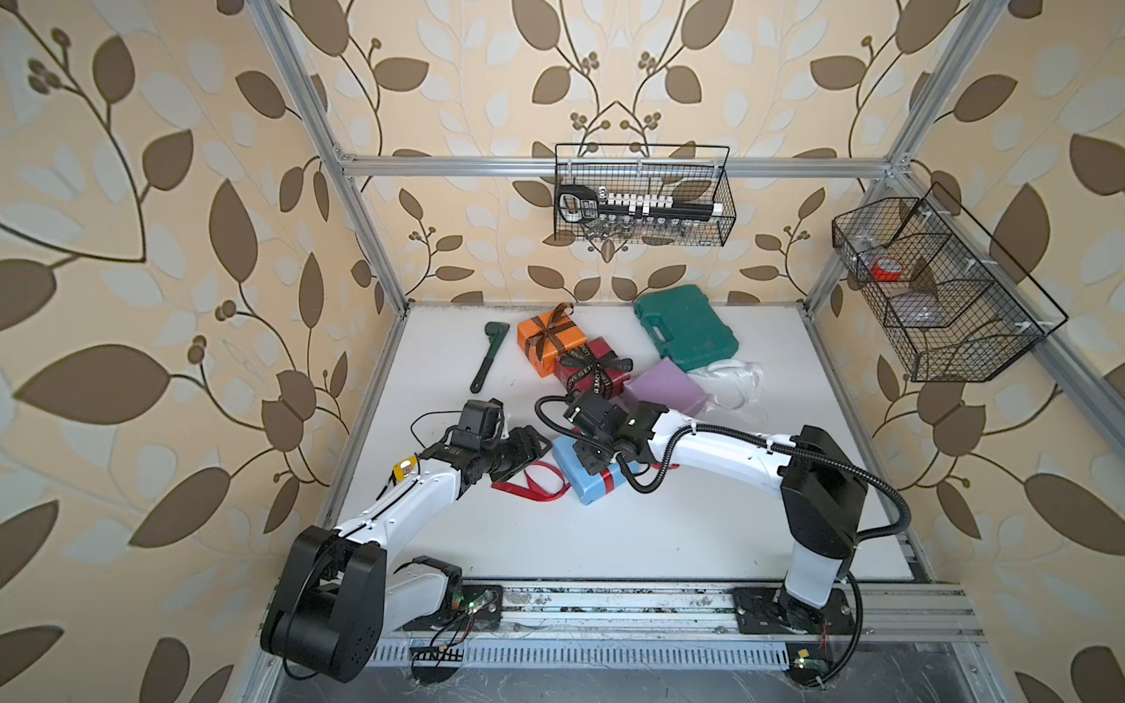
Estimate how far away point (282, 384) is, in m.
0.79
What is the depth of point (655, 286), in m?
1.21
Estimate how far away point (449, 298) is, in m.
1.26
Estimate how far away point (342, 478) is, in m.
0.96
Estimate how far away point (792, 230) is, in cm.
107.2
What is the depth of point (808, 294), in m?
1.23
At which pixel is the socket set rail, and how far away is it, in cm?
(576, 203), 85.9 cm
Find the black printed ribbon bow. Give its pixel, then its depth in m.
(573, 358), 0.999 m
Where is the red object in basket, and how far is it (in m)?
(884, 269), 0.818 m
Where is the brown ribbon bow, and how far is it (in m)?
(558, 323), 1.085 m
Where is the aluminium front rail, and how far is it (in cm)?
(572, 613), 76.2 cm
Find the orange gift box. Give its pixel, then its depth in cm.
(543, 335), 103.4 cm
